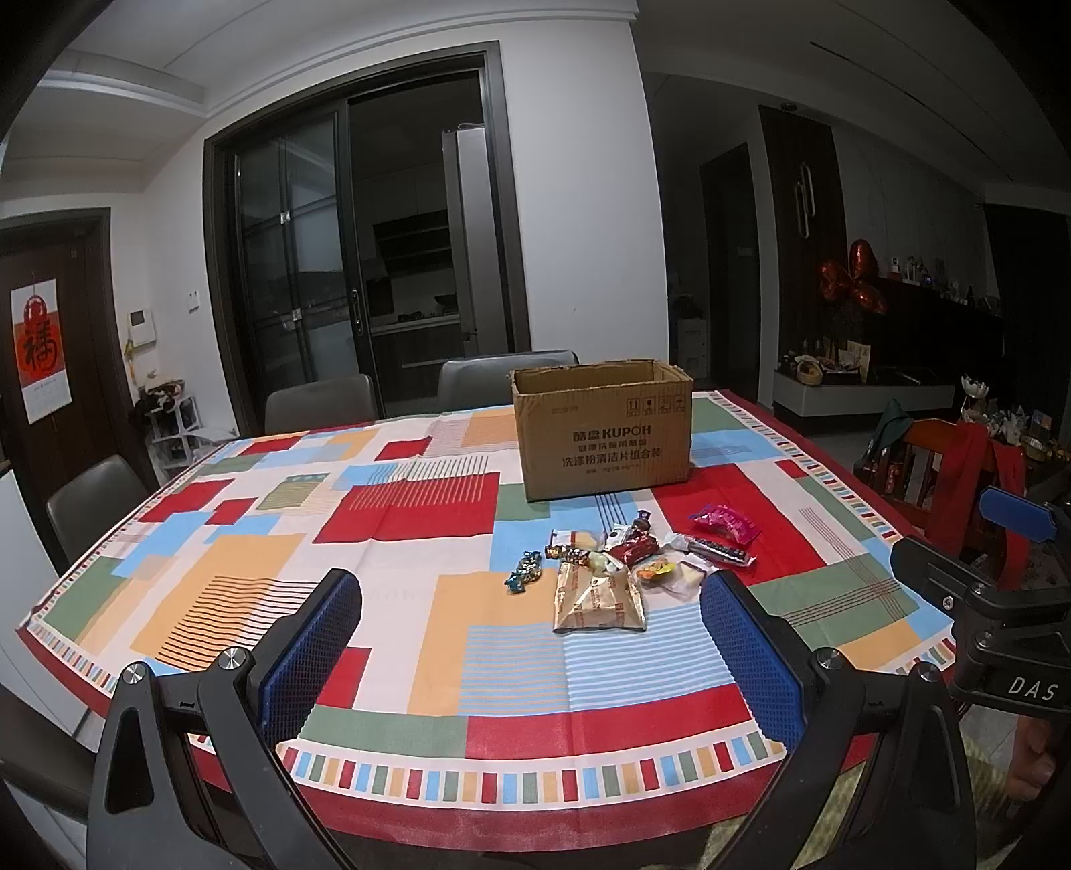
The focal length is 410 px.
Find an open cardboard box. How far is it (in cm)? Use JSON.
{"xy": [603, 429], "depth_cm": 51.8}
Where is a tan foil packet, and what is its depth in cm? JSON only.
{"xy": [600, 599], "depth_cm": 33.8}
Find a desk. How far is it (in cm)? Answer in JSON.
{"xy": [416, 643], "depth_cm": 34.1}
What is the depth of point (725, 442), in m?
0.674
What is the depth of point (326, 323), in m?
1.719
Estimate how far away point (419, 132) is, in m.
2.545
